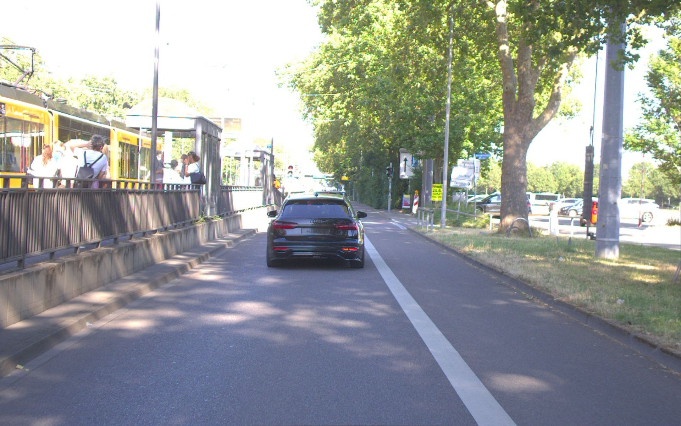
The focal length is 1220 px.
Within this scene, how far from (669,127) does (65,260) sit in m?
50.0

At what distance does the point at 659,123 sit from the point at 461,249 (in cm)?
3455

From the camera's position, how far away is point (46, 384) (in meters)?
9.22

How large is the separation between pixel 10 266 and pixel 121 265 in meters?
5.10

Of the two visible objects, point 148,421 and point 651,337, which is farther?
point 651,337

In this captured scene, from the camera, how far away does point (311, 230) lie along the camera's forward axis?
22.1 metres

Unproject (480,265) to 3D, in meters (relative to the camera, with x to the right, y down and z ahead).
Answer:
(2.84, 1.13, 24.26)

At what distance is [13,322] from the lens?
453 inches

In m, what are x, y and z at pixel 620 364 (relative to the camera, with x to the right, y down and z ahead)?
(2.51, 1.38, 10.80)

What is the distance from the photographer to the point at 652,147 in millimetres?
61501

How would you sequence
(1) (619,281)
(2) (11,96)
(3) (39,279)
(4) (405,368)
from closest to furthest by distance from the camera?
(4) (405,368) < (3) (39,279) < (1) (619,281) < (2) (11,96)

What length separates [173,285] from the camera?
18.6 m

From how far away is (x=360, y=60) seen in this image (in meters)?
74.8

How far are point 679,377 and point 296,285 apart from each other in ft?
30.7

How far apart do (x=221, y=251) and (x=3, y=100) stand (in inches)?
251

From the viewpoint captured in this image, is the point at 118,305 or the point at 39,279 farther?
the point at 118,305

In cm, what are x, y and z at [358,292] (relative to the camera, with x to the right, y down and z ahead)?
(29, 120, 1764)

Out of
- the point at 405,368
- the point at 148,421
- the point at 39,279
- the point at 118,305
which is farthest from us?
the point at 118,305

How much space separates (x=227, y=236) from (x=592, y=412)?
25104 millimetres

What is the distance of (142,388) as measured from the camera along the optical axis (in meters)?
9.11

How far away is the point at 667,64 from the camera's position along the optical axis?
5920 cm

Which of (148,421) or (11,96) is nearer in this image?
(148,421)

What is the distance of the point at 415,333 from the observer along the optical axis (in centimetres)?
1274
